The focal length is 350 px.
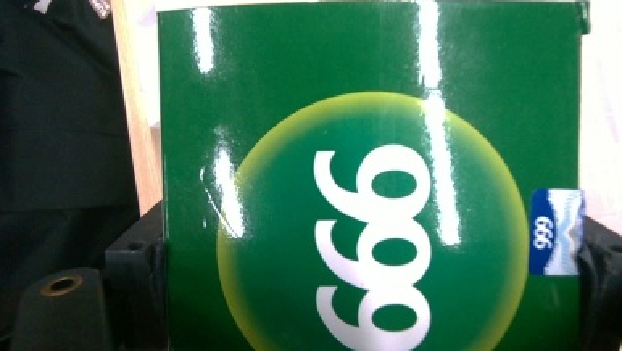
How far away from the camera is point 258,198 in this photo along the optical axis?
6.5cm

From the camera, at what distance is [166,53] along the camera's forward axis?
0.065 metres

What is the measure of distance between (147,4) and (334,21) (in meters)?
0.280

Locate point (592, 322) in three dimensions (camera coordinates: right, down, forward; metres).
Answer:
(0.054, 0.028, 0.065)

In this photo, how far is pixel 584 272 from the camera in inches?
2.55

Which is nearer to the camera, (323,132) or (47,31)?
(323,132)

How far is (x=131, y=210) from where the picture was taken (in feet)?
0.957

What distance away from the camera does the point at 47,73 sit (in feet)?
0.864

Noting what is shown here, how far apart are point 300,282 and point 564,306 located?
0.051 m

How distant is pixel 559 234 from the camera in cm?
6.4

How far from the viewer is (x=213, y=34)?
0.210ft

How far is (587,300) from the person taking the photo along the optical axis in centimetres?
6.5

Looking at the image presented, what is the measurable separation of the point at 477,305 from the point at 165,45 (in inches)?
2.98

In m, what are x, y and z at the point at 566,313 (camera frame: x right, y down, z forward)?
(0.050, 0.027, 0.066)

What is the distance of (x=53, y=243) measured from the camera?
10.25 inches

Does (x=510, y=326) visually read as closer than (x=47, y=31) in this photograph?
Yes

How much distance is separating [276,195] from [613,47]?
41.2 centimetres

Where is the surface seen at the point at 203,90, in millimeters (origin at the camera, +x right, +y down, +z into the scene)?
(-20, -16, 65)

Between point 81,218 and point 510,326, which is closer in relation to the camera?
point 510,326

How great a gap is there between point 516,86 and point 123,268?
0.261 ft
